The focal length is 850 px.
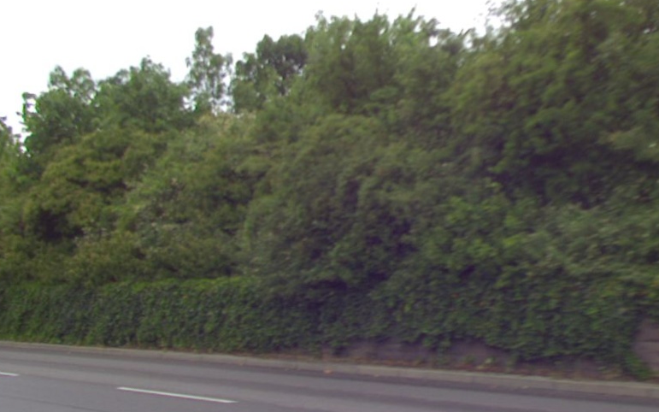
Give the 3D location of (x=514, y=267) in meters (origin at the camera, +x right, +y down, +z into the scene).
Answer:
(2.96, 0.94, 13.37)

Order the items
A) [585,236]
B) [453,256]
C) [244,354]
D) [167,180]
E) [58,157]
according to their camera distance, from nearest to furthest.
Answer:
1. [585,236]
2. [453,256]
3. [244,354]
4. [167,180]
5. [58,157]

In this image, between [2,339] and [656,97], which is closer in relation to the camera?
[656,97]

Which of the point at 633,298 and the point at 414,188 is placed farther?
the point at 414,188

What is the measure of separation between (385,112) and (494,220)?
5.77m

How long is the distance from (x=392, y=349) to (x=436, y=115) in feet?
15.0

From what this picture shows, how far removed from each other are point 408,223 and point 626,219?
3.81 meters

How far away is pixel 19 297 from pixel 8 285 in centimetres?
106

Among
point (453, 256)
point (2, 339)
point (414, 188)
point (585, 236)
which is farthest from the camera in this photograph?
point (2, 339)

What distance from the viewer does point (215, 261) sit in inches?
724

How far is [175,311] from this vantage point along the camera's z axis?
18764 mm

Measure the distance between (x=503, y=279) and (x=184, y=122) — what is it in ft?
49.5

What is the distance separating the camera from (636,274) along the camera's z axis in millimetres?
11439

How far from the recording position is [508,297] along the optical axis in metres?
12.7

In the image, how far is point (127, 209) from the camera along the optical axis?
75.0ft

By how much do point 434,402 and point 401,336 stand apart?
336 cm

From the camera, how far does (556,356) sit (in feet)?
39.0

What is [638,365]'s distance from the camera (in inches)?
435

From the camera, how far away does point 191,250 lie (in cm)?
1900

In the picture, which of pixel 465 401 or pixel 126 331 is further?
pixel 126 331

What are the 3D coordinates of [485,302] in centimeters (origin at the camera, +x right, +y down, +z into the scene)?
(243, 145, 1303)

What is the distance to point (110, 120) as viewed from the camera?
99.8ft

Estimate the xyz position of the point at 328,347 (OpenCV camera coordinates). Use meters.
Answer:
(0.00, 2.49, 15.33)
